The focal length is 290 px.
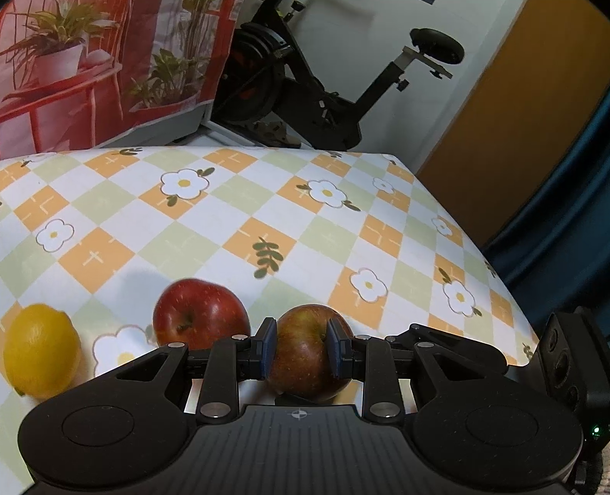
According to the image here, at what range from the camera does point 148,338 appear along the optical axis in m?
0.181

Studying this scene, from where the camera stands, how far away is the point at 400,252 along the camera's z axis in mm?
344

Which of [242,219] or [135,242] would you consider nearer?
[135,242]

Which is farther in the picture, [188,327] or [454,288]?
[454,288]

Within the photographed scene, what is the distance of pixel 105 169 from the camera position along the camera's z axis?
270 millimetres

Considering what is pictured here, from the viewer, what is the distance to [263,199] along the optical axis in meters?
0.323

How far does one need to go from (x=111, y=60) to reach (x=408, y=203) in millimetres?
831

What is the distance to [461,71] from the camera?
3.132 feet

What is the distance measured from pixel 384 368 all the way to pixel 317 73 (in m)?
1.422

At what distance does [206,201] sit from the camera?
29.1cm

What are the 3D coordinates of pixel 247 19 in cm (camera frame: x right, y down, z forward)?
(-23.8, -97.8, 92.4)

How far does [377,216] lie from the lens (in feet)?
1.239

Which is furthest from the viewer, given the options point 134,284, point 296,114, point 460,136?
point 296,114

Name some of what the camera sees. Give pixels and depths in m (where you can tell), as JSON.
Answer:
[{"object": "exercise bike", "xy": [306, 82], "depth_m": 1.001}, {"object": "lemon", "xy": [40, 349]}, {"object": "red apple", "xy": [200, 313], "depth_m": 0.153}, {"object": "checked tablecloth", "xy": [267, 213], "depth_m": 0.310}, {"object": "dark apple", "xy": [308, 353], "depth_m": 0.149}]

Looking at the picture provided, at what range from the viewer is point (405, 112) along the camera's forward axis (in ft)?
3.851

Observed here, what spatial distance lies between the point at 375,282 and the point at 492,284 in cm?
23.4

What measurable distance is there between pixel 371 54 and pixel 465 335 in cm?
124.8

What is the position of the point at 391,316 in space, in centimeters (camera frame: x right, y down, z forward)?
(8.6, 6.8, 27.2)
